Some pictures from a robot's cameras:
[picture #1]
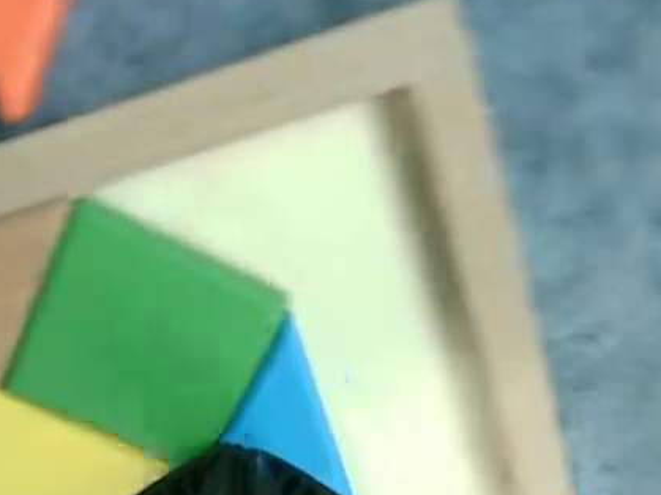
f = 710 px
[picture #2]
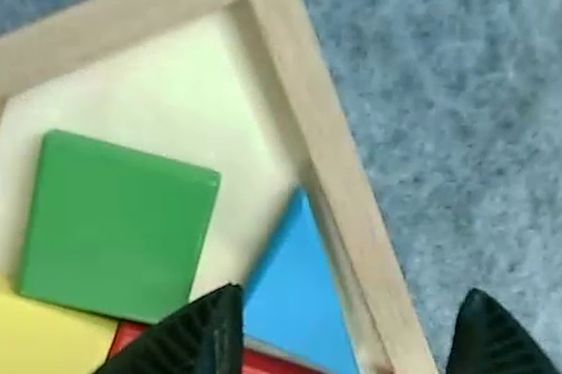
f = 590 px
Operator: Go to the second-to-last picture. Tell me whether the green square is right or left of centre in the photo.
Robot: left
